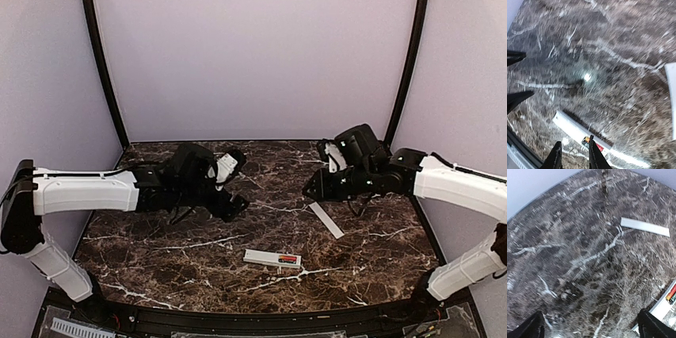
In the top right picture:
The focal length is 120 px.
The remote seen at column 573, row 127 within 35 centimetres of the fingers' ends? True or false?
True.
